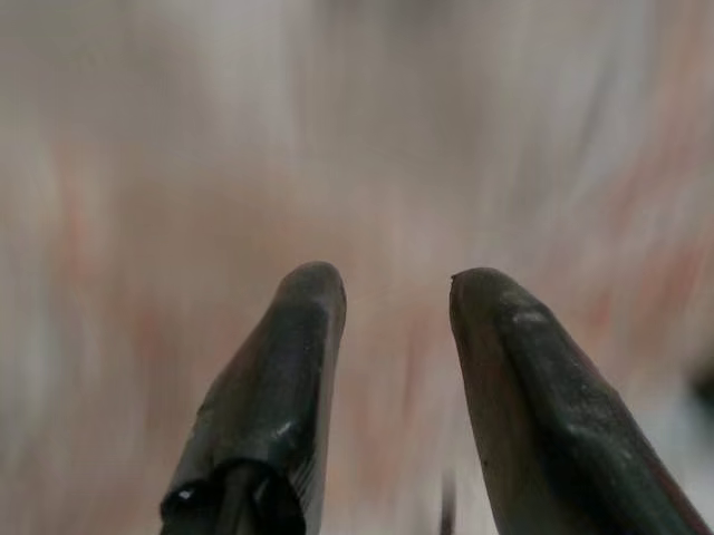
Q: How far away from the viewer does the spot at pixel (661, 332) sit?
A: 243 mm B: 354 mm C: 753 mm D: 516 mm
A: B
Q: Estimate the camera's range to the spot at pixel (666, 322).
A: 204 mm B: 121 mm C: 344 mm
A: C
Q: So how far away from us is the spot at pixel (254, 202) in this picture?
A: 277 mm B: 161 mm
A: B
